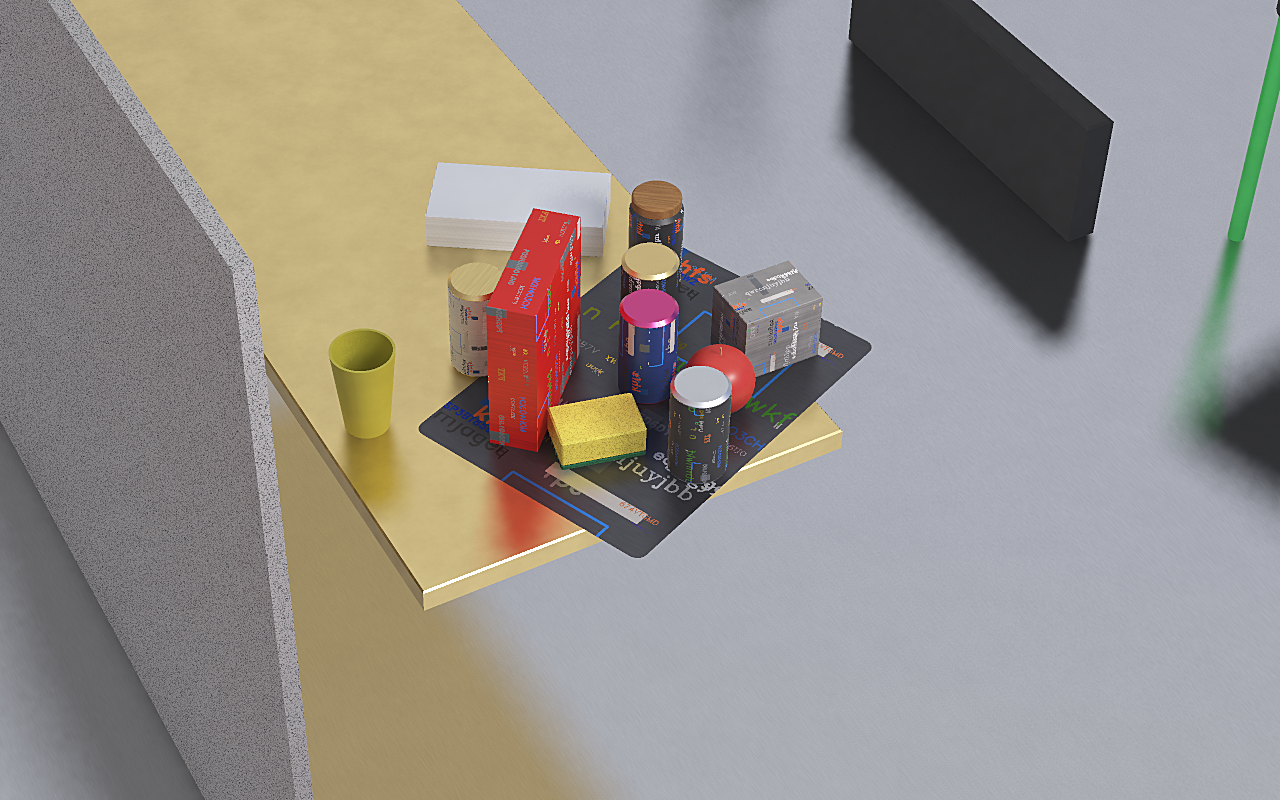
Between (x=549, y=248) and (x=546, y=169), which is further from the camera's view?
(x=546, y=169)

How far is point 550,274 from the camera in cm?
263.0

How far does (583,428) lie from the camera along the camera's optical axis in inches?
105.81

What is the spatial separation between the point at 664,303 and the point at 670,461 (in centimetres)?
17.8

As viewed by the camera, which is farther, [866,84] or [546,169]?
[866,84]

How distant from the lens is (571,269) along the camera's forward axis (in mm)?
2708

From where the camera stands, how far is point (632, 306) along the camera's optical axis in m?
2.714

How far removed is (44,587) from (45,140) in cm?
93.7

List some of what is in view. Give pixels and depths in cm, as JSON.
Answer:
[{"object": "can", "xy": [647, 345], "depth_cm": 271.1}, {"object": "sponge", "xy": [596, 431], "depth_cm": 268.4}]

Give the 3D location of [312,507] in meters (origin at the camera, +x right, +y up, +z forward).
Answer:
(-0.474, -0.155, 3.549)

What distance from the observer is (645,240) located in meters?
2.843

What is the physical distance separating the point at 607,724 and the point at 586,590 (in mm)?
244

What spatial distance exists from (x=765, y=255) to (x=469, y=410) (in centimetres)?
131.4

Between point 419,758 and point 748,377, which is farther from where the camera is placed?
point 419,758

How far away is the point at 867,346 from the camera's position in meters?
2.857

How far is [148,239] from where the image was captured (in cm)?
239.5

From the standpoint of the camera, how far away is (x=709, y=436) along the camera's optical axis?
2632 millimetres

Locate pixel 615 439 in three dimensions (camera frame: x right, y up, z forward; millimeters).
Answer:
(-27, -43, 2686)
